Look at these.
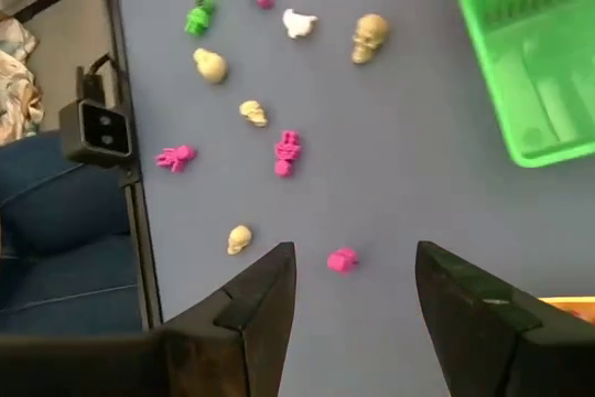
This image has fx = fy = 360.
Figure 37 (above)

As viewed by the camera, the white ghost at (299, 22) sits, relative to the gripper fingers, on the left.
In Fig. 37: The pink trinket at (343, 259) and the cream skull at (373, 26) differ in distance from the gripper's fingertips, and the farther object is the cream skull.
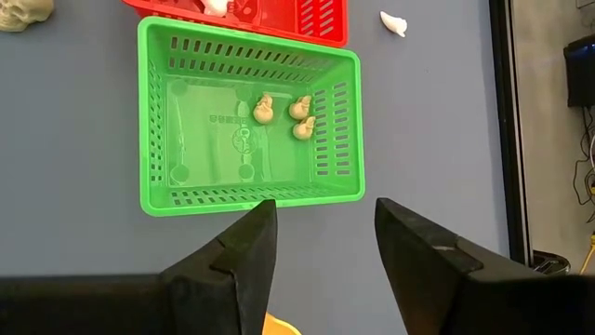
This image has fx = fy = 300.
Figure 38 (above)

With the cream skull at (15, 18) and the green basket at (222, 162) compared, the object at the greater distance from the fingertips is the cream skull.
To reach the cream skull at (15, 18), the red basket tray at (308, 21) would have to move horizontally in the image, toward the left.
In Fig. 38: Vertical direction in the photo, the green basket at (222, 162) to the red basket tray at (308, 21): up.
